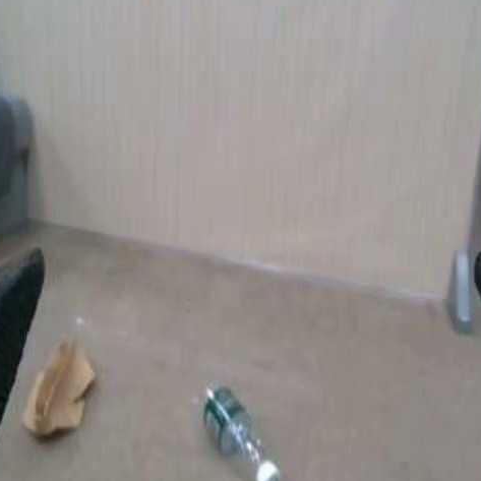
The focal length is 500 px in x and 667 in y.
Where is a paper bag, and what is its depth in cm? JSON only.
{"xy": [61, 391], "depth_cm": 80.7}
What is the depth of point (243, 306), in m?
1.132
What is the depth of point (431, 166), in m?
1.174
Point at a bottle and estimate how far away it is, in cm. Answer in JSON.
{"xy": [239, 437], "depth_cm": 71.4}
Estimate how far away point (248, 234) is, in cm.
134.0
